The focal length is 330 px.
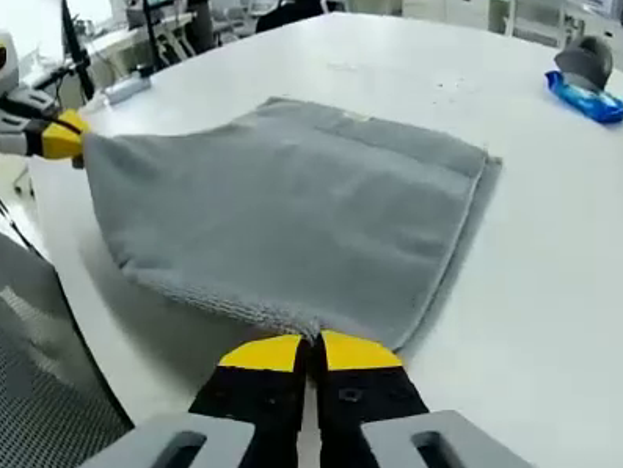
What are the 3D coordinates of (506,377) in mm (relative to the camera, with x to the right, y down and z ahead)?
(124, 98, 174)

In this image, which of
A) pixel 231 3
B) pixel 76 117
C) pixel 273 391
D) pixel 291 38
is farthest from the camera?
pixel 231 3

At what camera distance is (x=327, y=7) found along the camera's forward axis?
83.54 inches

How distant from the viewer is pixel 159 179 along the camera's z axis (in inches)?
10.73

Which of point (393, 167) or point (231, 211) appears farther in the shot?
point (393, 167)

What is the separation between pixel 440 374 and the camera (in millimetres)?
186

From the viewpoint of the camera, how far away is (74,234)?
31.5 centimetres

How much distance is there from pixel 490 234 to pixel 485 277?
0.156 ft

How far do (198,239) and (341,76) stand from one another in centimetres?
43.0

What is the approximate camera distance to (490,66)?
55.4cm

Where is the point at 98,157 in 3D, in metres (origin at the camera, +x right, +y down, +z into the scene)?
(-0.182, -0.059, 0.235)

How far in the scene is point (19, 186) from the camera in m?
1.69

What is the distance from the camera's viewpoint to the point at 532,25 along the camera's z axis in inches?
68.30

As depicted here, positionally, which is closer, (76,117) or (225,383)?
(225,383)

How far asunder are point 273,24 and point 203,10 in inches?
24.82

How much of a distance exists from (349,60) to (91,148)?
0.55 metres

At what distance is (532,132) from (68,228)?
0.61m

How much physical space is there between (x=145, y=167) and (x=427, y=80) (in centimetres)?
47.2

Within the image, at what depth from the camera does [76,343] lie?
0.23 meters

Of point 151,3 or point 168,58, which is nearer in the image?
point 151,3

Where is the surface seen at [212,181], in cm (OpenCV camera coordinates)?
(-9.8, -5.1, 31.6)

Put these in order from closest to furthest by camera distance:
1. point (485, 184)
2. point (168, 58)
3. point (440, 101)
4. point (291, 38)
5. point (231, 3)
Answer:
point (485, 184)
point (440, 101)
point (291, 38)
point (168, 58)
point (231, 3)

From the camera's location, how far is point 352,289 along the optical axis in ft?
0.78
